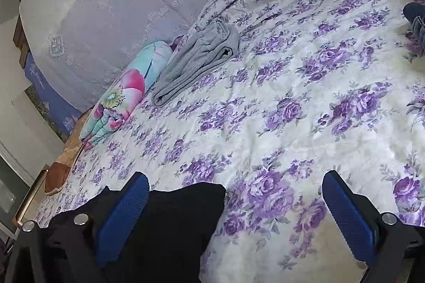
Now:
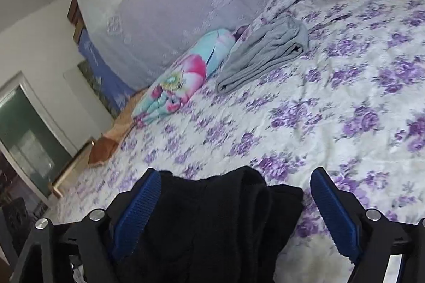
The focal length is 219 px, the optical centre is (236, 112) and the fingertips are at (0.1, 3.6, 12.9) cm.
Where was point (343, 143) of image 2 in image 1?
[266, 137]
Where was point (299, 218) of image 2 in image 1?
[223, 215]
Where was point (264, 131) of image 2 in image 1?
[193, 136]
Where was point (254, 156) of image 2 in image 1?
[184, 161]
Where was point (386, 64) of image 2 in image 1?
[311, 54]
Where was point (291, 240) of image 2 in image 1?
[218, 239]
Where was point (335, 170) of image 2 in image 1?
[258, 165]
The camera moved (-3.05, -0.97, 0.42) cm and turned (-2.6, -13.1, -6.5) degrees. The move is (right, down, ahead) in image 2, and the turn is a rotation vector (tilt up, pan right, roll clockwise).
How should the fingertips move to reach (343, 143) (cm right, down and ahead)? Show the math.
Match in image 1: (266, 137)
Lens distortion: too large to triangulate
Depth by eye ≈ 18.8 cm
Right of the camera ≈ 10.1 cm
Down from the camera ≈ 3.0 cm
From the fingertips = (right, down, depth) - fingertips = (10.1, 3.0, 18.8) - (0.1, 3.6, 12.9) = (10.0, -0.6, 5.9) cm
Is that point where the fingertips would close? no
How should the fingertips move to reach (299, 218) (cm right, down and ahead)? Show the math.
Match in image 1: (223, 215)
Lens distortion: too large to triangulate
Depth by eye ≈ 15.3 cm
Right of the camera ≈ 5.0 cm
Down from the camera ≈ 8.4 cm
From the fingertips = (right, down, depth) - fingertips = (5.0, 8.4, 15.3) - (0.1, 3.6, 12.9) = (4.9, 4.8, 2.4) cm
Is that point where the fingertips would close? no
